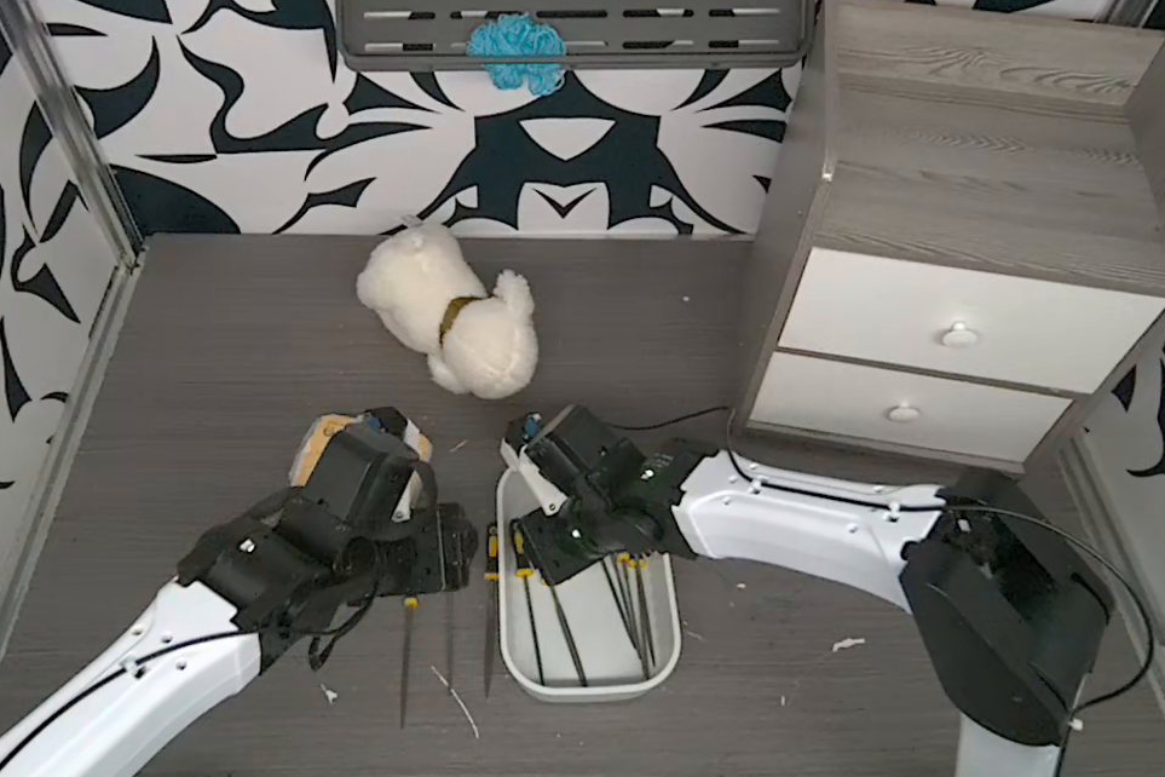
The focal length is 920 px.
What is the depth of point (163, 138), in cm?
113.6
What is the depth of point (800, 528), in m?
0.574
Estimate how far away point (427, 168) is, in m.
1.182
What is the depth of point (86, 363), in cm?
116.1
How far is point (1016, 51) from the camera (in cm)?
88.6
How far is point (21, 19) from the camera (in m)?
0.981
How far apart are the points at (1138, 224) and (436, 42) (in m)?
0.689
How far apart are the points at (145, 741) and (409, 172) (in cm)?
82.5
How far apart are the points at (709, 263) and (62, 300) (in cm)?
82.4
